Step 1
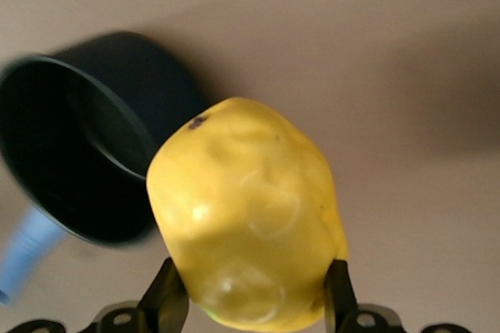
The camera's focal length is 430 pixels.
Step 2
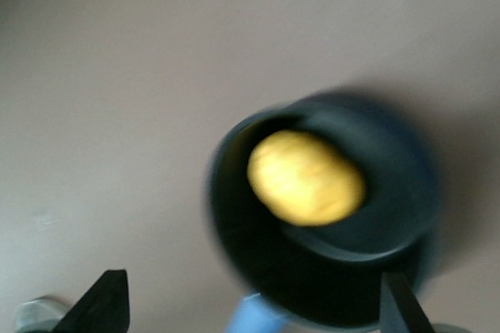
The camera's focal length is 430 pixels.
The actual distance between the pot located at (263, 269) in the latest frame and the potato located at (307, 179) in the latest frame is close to 9cm.
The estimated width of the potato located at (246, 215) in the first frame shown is 6cm.
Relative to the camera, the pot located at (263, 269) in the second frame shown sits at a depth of 36cm.
